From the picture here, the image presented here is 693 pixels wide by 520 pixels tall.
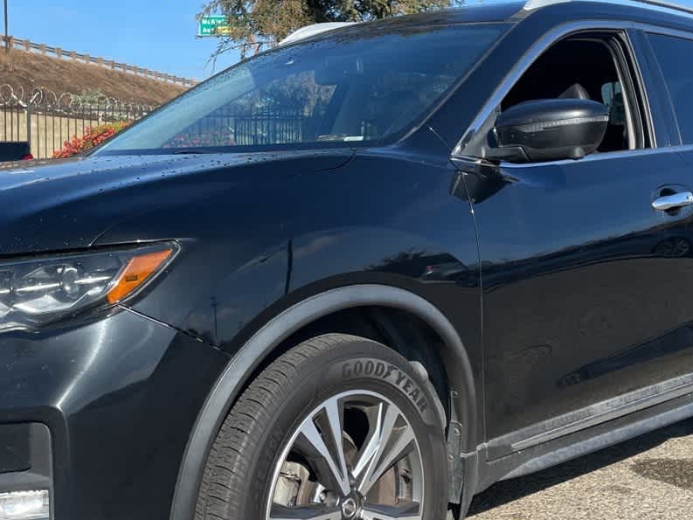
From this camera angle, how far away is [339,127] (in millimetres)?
3259

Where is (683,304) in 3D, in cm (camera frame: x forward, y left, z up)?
(373, -114, -15)

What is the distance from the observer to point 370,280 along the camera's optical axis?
2.66m

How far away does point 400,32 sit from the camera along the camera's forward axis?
151 inches

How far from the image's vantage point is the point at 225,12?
1798 centimetres

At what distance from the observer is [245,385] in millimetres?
2432

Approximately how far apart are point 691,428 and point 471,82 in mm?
2664

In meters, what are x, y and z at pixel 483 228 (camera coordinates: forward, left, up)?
(2.97, -0.37, 0.09)

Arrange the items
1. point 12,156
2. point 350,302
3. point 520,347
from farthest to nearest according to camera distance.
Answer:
point 12,156 → point 520,347 → point 350,302

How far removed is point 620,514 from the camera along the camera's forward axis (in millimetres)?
3868

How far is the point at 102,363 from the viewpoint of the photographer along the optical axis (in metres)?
2.17

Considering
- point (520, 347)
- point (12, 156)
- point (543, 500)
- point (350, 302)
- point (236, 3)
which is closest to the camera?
point (350, 302)

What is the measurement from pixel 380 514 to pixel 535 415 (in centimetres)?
70

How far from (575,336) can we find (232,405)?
127cm

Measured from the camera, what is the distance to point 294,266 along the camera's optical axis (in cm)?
248

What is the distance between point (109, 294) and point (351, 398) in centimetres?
70

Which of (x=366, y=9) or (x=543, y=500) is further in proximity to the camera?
(x=366, y=9)

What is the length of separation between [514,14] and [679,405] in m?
1.48

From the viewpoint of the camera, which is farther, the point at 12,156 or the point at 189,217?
the point at 12,156

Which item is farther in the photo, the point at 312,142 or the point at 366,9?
the point at 366,9

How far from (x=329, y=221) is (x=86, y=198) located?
1.89ft

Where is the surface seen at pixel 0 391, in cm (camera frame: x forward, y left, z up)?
(214, 69, -26)

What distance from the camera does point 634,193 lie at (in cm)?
353
